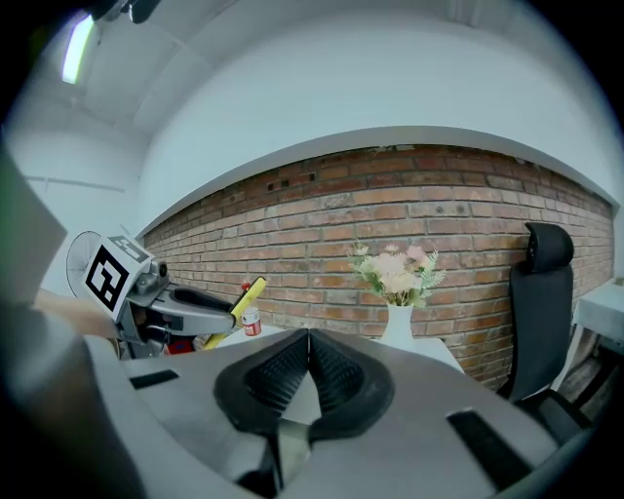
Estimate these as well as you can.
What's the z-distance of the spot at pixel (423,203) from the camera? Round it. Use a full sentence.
The spot at pixel (423,203) sits 40 cm from the camera.
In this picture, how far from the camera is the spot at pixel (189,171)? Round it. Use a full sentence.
In this image, the depth of the spot at pixel (189,171) is roughly 61 cm.
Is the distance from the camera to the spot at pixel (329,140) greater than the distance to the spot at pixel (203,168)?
No.
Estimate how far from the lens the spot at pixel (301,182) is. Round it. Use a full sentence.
Looking through the camera, the spot at pixel (301,182) is about 54 cm away.
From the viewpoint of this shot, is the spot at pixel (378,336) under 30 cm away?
No.
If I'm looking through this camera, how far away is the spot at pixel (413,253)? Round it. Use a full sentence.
In camera coordinates, the spot at pixel (413,253) has a depth of 28 cm.
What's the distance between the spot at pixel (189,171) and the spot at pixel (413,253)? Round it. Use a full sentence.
The vector from the spot at pixel (189,171) to the spot at pixel (413,253) has a length of 106 cm.
